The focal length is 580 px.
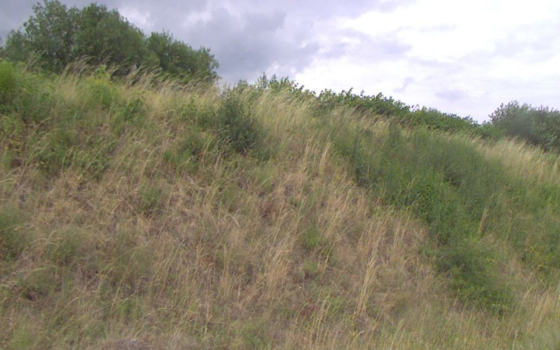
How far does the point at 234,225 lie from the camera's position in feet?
28.5

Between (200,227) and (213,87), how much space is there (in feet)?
19.2

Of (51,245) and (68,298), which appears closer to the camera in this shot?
(68,298)

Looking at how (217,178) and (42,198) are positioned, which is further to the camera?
(217,178)

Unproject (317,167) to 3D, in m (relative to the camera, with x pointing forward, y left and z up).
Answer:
(11.94, -0.77, 0.14)

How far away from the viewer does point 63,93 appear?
32.0ft

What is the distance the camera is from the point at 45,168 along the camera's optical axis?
7894 millimetres

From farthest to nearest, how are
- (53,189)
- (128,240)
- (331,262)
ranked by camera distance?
(331,262), (53,189), (128,240)

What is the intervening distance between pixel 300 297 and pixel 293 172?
345 cm

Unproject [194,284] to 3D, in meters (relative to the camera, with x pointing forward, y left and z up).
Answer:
(6.94, 1.03, -1.28)

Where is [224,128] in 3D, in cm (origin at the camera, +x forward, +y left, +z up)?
(1084, 102, 82)

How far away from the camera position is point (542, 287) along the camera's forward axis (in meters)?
11.7

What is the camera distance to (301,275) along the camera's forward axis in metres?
8.35

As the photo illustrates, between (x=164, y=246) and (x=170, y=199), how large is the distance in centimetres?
129

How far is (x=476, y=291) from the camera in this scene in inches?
389

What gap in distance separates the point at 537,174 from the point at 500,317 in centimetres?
1449

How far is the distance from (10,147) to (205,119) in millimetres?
4214

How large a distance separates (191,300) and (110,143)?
357 centimetres

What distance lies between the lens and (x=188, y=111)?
11237mm

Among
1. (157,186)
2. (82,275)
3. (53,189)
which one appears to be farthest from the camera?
(157,186)

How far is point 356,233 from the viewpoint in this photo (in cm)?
1022

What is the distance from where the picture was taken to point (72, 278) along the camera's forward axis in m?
6.21

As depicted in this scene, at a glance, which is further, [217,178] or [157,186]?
[217,178]
